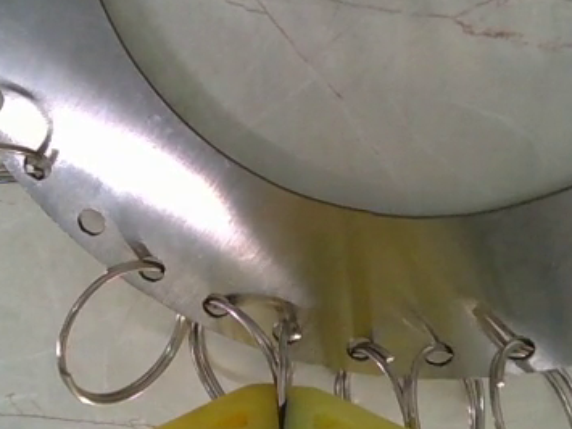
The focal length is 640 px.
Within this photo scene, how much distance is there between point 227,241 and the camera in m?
0.097

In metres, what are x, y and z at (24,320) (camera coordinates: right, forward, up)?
(-0.047, 0.113, -0.019)

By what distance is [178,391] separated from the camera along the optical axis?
0.113 metres

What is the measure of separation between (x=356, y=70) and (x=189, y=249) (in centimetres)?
3.7

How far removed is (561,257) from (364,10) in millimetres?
43

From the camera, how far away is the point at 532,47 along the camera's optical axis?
0.079 meters

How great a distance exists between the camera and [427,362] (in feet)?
0.323

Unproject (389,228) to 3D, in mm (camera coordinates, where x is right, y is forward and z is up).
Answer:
(15, 91, -2)

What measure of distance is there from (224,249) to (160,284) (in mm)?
13

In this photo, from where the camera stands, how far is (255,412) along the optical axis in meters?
0.083

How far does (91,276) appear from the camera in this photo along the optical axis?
106mm

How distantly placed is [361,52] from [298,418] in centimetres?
4.8

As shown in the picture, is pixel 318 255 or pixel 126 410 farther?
pixel 126 410

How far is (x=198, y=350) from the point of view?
0.356 ft

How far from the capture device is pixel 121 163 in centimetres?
9.4
